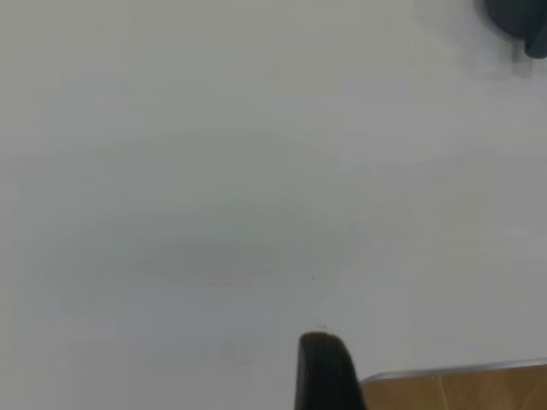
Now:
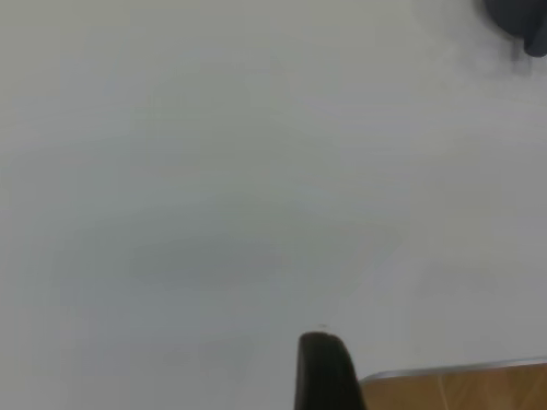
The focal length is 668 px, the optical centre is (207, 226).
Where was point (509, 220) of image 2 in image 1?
[509, 221]
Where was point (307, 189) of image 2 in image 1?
[308, 190]
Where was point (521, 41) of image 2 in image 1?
[522, 42]
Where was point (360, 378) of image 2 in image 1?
[360, 379]
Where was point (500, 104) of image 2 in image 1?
[501, 105]
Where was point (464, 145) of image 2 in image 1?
[464, 147]
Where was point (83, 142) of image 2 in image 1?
[84, 142]
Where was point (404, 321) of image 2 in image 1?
[404, 322]
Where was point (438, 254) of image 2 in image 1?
[438, 255]
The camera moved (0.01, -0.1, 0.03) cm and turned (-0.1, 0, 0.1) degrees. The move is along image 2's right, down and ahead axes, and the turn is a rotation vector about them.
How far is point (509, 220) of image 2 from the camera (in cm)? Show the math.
In image 1: (509, 221)
Lens distortion: small
Without the rotation = (509, 221) rotated by (0.1, 0, -0.1) degrees = (509, 219)
Disparity in y = 219 - 220 = -1 px, too small to triangulate
Depth by eye ≈ 51.6 cm
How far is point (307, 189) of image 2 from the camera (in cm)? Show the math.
In image 1: (308, 190)
Lens distortion: small
Without the rotation = (308, 190) rotated by (0.1, 0, -0.1) degrees = (308, 189)
Disparity in x = 308 - 307 = 1 px, too small to triangulate
Depth by eye ≈ 52.9 cm
